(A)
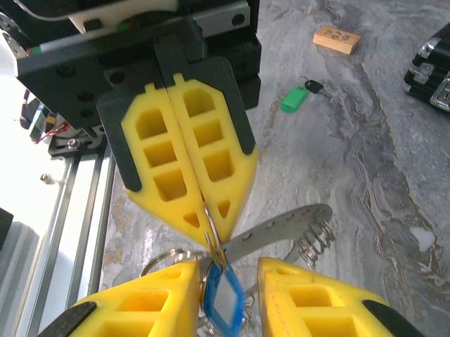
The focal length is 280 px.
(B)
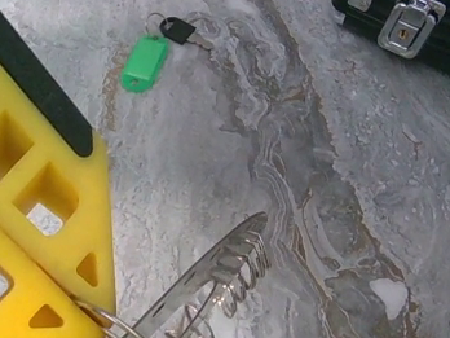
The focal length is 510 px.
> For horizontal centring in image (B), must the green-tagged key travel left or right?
Right
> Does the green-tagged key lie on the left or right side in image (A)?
Right
